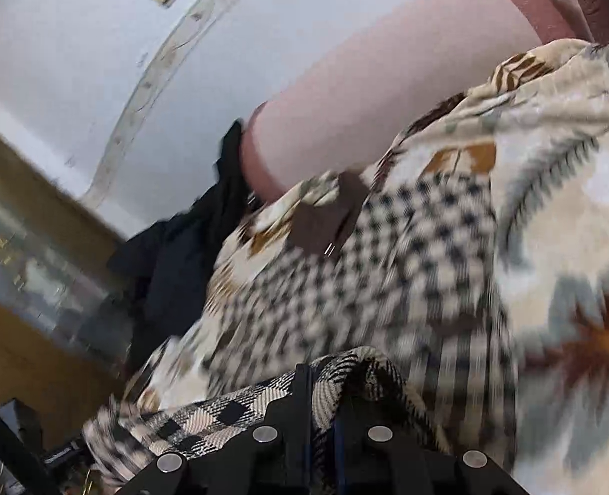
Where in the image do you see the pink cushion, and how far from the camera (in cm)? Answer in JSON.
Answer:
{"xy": [395, 79], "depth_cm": 48.3}

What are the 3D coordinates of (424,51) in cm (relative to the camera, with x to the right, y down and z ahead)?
(20.5, -35.9, 43.8)

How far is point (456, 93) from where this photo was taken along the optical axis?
444mm

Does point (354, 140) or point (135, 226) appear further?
point (135, 226)

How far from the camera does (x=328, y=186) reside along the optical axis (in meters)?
0.607

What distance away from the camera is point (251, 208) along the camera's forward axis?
0.787m

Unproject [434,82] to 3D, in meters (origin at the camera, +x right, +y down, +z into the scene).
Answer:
(0.222, -0.300, 0.453)

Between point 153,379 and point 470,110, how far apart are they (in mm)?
859

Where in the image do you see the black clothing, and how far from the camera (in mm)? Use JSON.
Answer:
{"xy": [180, 259], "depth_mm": 674}

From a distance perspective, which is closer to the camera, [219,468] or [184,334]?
[219,468]

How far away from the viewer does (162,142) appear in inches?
39.50

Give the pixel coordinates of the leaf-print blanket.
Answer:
[595, 209]

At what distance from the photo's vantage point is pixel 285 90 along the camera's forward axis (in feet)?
2.188

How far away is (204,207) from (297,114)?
1.184 ft

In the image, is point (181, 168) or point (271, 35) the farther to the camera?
point (181, 168)

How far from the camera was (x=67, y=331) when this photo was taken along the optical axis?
3.118 feet

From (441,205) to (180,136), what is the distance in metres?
0.945

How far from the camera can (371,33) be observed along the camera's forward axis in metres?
0.503

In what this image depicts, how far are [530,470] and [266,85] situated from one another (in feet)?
3.129

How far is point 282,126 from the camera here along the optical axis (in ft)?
2.062
